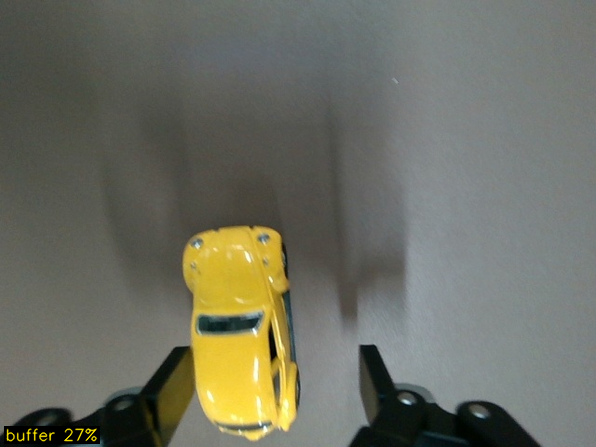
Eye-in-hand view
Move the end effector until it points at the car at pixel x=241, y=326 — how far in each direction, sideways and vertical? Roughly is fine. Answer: left by 0.01 m, up by 0.02 m
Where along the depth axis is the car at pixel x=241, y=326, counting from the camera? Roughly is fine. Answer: around 0.14 m
